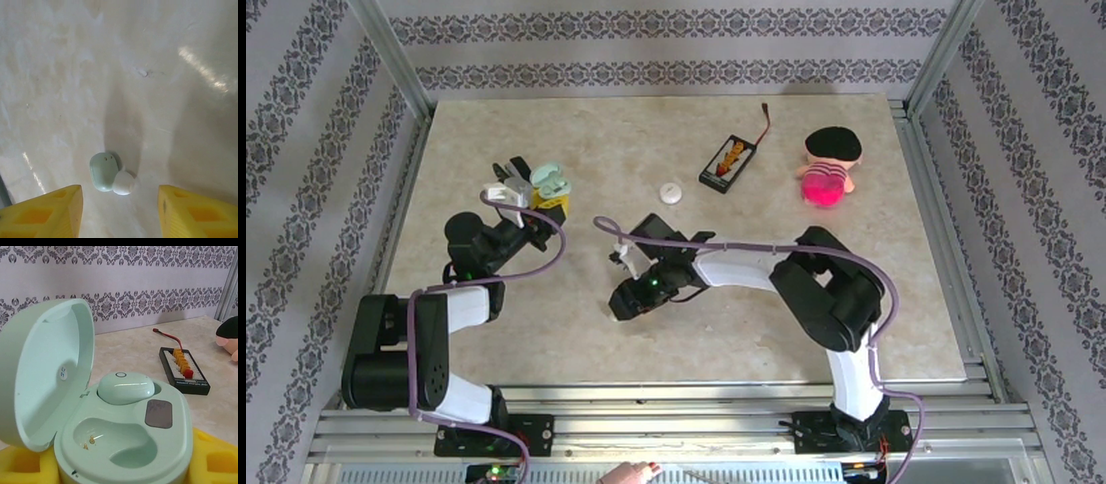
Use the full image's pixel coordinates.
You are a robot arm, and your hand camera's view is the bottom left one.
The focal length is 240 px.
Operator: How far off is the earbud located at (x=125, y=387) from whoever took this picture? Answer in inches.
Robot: 3 in
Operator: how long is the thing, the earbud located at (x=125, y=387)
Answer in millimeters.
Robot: 21 mm
